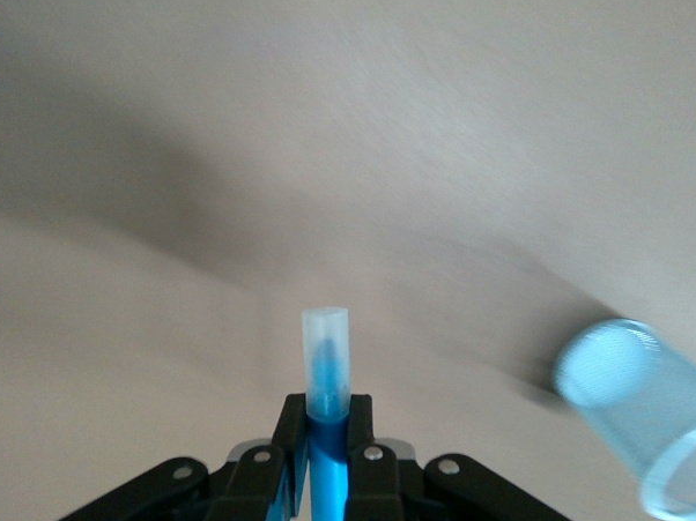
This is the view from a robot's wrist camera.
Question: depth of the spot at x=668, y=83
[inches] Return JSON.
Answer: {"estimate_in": 9.9}

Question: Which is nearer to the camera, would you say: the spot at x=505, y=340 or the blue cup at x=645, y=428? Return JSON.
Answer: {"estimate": "blue cup at x=645, y=428"}

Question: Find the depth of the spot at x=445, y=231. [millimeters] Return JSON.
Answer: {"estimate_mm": 268}

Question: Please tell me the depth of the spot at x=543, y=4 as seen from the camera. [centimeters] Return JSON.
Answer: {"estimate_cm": 22.3}

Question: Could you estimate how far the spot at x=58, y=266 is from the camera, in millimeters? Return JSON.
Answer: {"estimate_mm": 242}

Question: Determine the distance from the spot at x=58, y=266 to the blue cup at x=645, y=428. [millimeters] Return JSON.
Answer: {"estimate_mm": 350}

